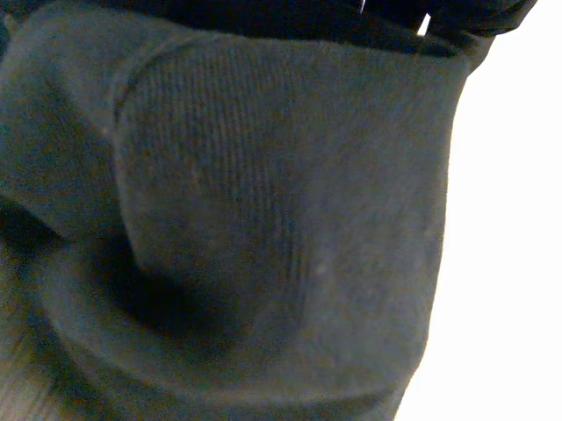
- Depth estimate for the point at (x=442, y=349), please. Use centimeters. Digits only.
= 43.3
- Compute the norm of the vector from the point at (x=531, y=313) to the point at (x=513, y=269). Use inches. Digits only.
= 2.2
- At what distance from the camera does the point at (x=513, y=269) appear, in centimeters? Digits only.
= 44.0
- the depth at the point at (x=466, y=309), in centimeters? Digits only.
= 43.8
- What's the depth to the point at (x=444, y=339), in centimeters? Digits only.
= 43.4
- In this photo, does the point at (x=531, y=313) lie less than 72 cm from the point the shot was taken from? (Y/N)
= Y.
